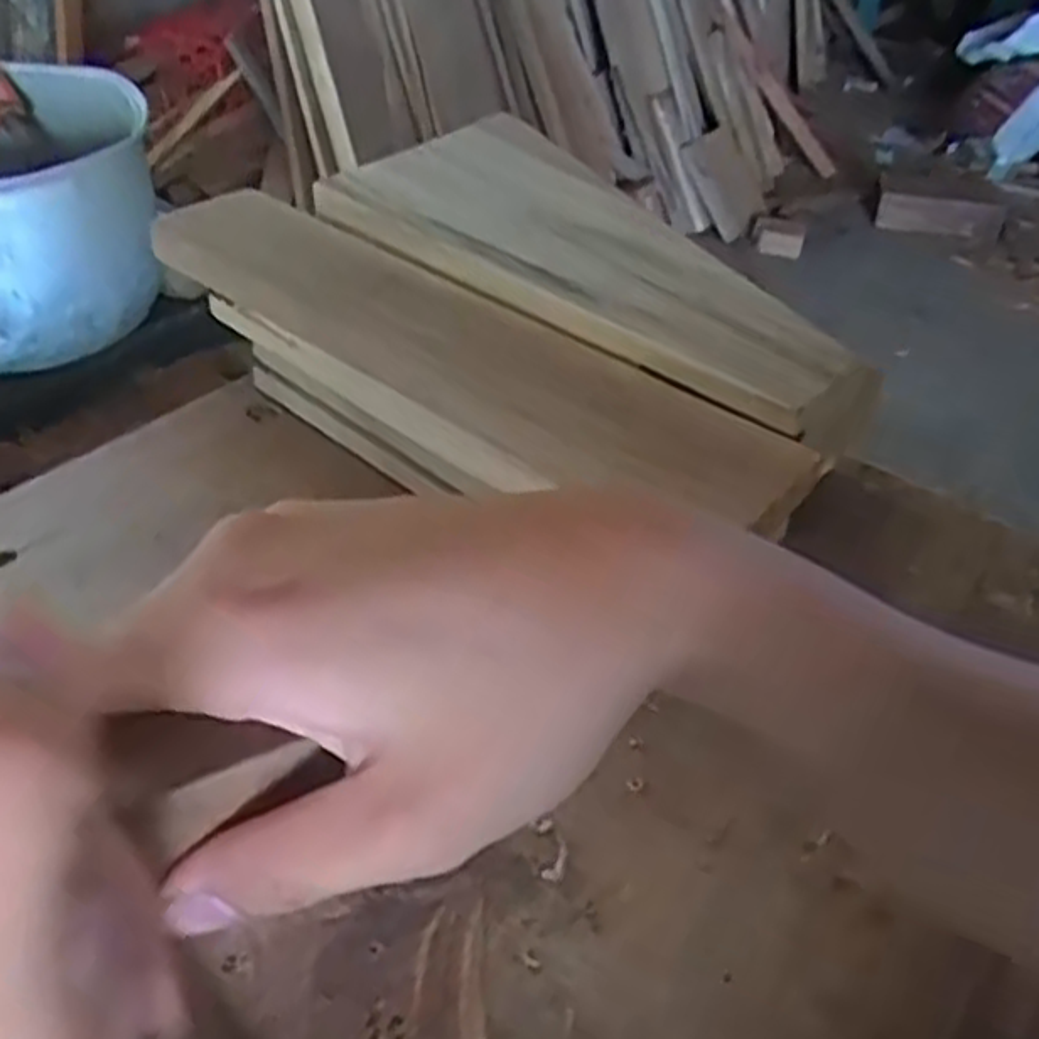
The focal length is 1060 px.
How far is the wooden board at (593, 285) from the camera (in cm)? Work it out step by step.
Edges: (334, 174), (866, 425)
Physical span ≈ 30.8 cm
Apparent span = √((866 - 334)² + (425 - 174)²) = 588 px
Depth = focal length · physical span / apparent span = 1060 · 30.8 / 588 = 55.5 cm
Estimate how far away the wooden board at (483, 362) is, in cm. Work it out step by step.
Edges: (150, 236), (786, 530)
Physical span ≈ 33.4 cm
Apparent span = √((786 - 150)² + (530 - 236)²) = 701 px
Depth = focal length · physical span / apparent span = 1060 · 33.4 / 701 = 50.5 cm
